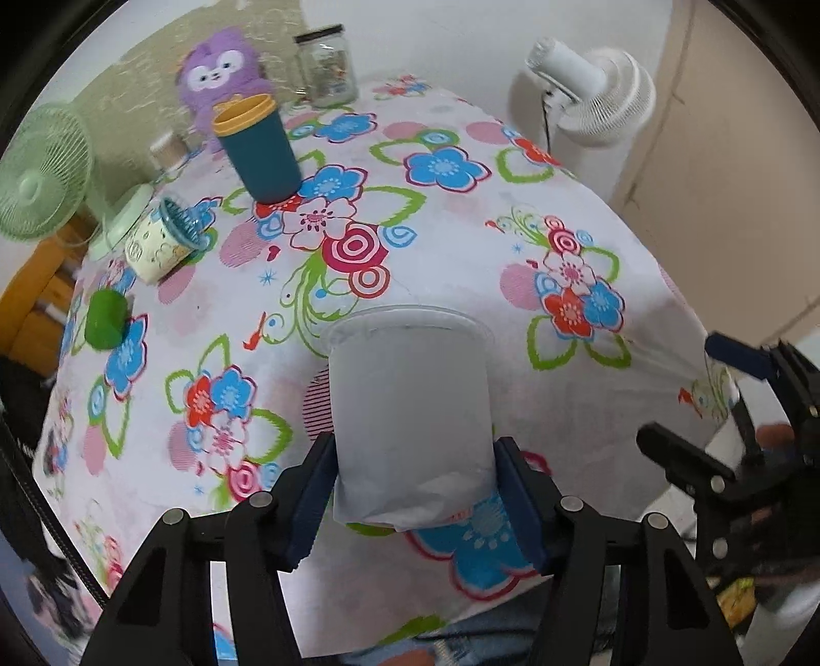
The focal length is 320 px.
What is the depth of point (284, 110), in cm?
38.4
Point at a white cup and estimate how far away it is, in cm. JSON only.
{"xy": [410, 410], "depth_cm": 10.0}
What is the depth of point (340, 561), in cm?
15.0
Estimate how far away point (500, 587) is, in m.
0.137
